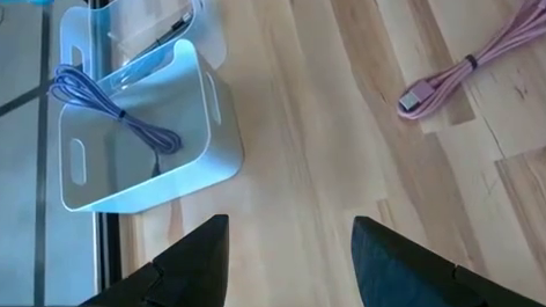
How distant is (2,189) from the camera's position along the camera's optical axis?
6.574ft

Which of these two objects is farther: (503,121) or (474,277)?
(503,121)

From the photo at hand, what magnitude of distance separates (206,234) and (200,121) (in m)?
0.38

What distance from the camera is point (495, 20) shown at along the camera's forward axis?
13.91 inches

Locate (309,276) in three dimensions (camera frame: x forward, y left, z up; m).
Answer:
(0.353, -0.034, -0.117)

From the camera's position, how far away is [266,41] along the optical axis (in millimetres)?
454

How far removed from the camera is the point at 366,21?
16.02 inches

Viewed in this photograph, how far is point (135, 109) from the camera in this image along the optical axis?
18.65 inches

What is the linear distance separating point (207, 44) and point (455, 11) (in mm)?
262

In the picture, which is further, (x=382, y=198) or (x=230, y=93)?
(x=230, y=93)

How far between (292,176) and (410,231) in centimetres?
12.6

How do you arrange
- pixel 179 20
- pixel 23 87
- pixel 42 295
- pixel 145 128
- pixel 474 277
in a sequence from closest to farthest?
pixel 474 277 < pixel 145 128 < pixel 179 20 < pixel 42 295 < pixel 23 87

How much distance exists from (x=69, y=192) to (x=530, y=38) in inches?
18.87

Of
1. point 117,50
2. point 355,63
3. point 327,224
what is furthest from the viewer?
point 117,50

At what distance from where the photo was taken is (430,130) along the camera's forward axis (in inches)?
13.70

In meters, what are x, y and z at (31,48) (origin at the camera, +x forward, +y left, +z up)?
(2.287, 1.493, 0.649)

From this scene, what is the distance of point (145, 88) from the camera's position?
0.45 m

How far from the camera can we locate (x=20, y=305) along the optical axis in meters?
1.69

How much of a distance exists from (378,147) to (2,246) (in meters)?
2.18

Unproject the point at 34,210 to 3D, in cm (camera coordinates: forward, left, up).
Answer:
(183.9, 121.6, -28.8)

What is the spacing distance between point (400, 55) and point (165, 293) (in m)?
0.37

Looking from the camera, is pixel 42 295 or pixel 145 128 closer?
pixel 145 128

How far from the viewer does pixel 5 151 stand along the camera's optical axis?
209.5cm
